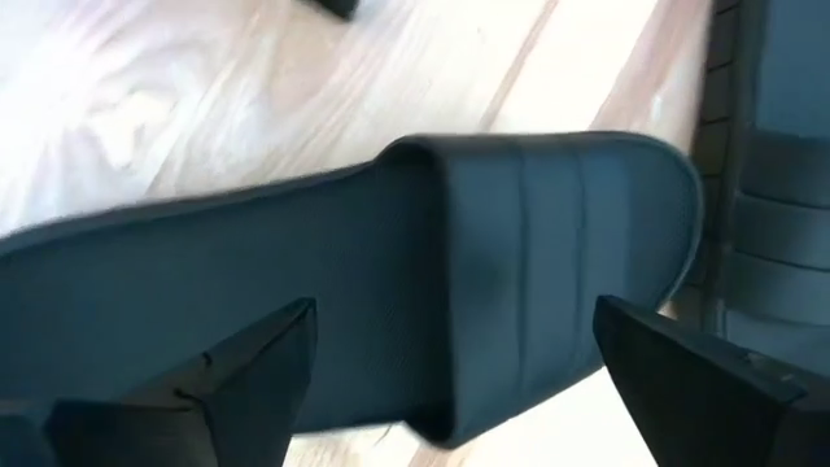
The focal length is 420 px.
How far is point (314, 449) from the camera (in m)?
0.168
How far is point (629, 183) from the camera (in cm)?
17.2
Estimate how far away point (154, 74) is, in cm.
13.7
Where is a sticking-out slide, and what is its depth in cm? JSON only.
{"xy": [174, 266], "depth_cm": 14.4}
